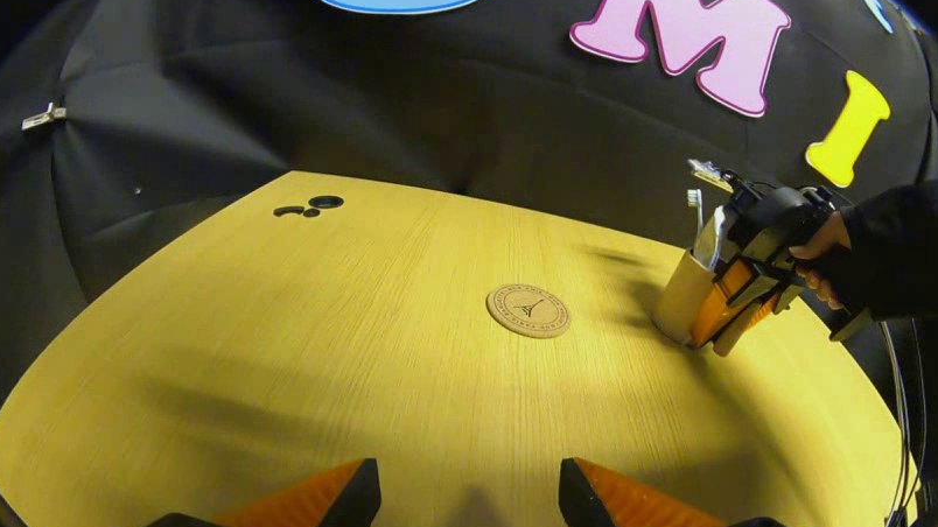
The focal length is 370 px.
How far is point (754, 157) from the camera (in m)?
0.465
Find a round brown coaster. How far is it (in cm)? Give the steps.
Location: (526, 308)
Edge pixels: (487, 300), (569, 321)
Size in pixels = √((569 − 487)² + (321 − 300)²) = 85 px
Real size ≈ 8.9 cm
Distance from the camera = focal length × real size / size in pixels = 370 × 8.9 / 85 = 38.7 cm
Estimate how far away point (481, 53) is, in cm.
40.6
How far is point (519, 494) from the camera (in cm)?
20.8
